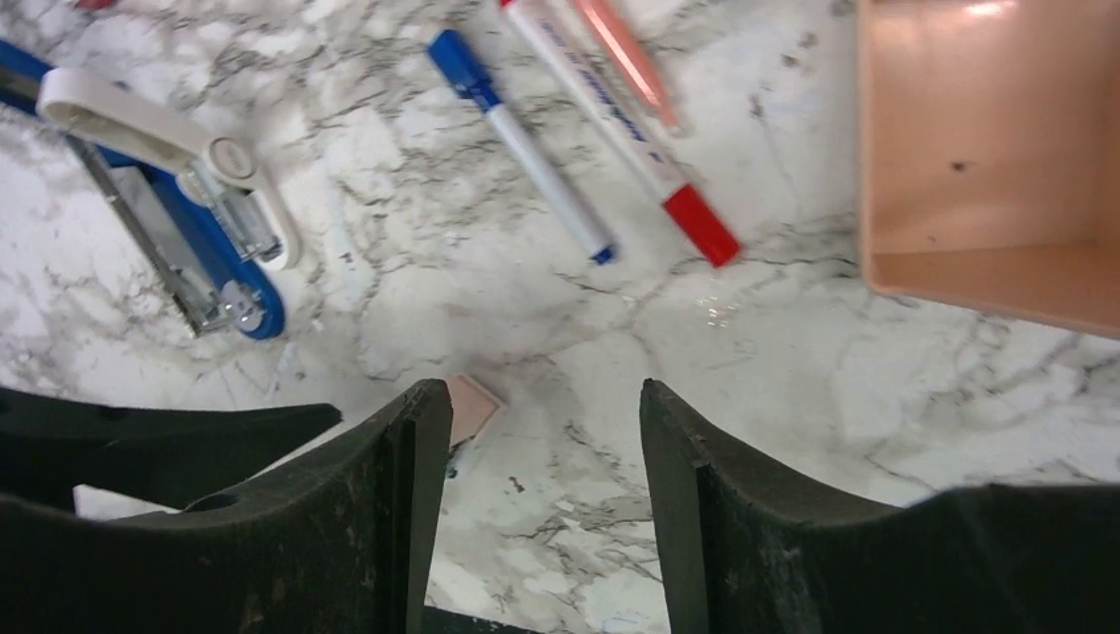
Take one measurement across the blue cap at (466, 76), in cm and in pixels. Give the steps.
Physical span ≈ 3.2 cm
Edges: (438, 36), (490, 109)
Apparent span = sqrt((490 - 438)^2 + (109 - 36)^2) = 90 px
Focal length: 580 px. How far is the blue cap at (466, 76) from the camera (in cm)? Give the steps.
Depth = focal length * physical span / apparent span = 580 * 3.2 / 90 = 20.6 cm
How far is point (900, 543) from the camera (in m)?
0.039
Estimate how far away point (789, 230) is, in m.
0.195
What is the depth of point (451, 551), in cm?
31.4
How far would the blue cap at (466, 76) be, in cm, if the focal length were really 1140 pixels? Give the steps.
Depth = focal length * physical span / apparent span = 1140 * 3.2 / 90 = 40.5 cm
